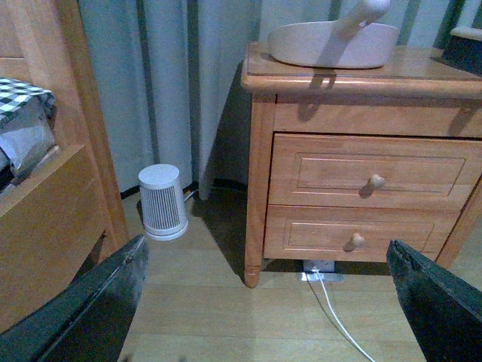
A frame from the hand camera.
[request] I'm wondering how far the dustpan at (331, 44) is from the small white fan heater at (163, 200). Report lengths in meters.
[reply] 0.556 meters
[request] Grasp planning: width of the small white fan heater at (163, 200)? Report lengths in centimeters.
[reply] 11.7 centimeters
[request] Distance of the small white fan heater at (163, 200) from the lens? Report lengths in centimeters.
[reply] 80.8 centimeters
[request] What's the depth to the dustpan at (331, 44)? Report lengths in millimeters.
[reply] 455 millimeters
